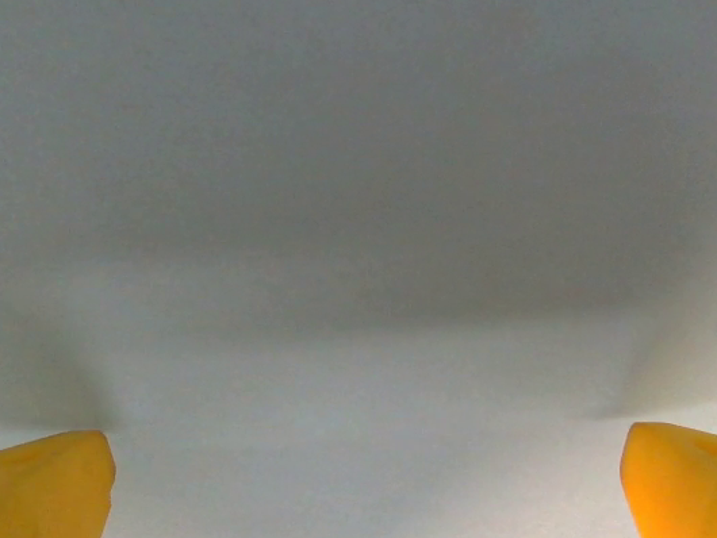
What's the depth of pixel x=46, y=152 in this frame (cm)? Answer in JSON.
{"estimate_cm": 7.4}

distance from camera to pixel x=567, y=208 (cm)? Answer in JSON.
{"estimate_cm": 7.9}

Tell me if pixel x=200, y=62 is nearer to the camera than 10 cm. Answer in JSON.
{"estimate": true}

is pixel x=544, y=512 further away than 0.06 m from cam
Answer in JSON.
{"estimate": true}

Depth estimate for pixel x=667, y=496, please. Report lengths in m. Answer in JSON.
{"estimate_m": 0.082}

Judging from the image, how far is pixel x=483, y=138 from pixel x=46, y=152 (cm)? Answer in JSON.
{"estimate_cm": 6.1}

